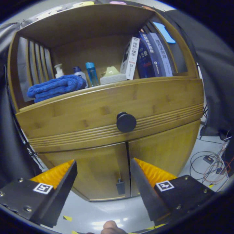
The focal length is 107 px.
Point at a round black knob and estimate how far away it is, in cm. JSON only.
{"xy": [126, 121], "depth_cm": 20.1}
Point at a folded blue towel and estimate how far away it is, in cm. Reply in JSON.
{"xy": [55, 87], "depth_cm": 25.9}
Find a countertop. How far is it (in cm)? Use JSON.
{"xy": [121, 83], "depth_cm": 20.7}
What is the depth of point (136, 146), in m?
0.264
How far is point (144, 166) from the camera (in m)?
0.118
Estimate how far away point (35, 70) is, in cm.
31.0
